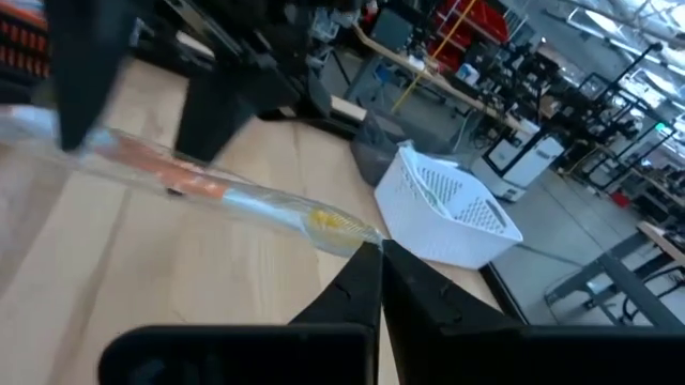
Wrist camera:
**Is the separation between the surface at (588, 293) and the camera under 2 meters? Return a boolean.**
False

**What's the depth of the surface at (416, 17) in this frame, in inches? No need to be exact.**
It's 82 inches away.

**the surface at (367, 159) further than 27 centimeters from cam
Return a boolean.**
True

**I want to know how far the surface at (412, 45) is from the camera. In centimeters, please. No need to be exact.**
It's roughly 244 centimeters from the lens.

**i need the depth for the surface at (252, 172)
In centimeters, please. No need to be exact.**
The depth is 43 centimeters.

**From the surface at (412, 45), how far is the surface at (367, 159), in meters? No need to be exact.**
Just about 2.18 meters.

